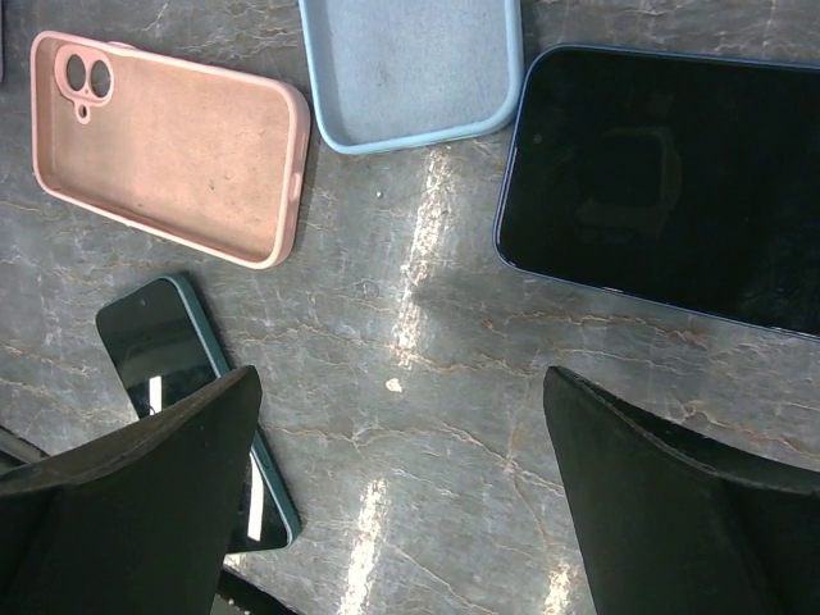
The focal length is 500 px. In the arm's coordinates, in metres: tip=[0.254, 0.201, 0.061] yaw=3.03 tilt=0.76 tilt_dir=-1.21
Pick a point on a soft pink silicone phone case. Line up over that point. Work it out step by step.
Soft pink silicone phone case: at (188, 153)
Going straight down, the gripper lands at: (454, 337)
Gap right in the picture ≈ -0.124 m
Gap up in the picture ≈ 0.075 m
Picture right, in the arm's axes = (cos(yaw), sin(yaw)) = (cos(3.03), sin(3.03)) = (-0.994, 0.111)
Picture up, in the arm's axes = (-sin(yaw), cos(yaw)) = (-0.111, -0.994)
Move = gap right * picture right + gap up * picture up = -0.124 * (-0.994, 0.111) + 0.075 * (-0.111, -0.994) = (0.115, -0.088) m
Target = tip + move = (0.254, 0.201) + (0.115, -0.088) = (0.369, 0.113) m
Distance to move = sqrt(0.115^2 + (-0.088)^2) = 0.145 m
Lined up before the move (within 0.02 m)? 0.145 >= 0.02, so no
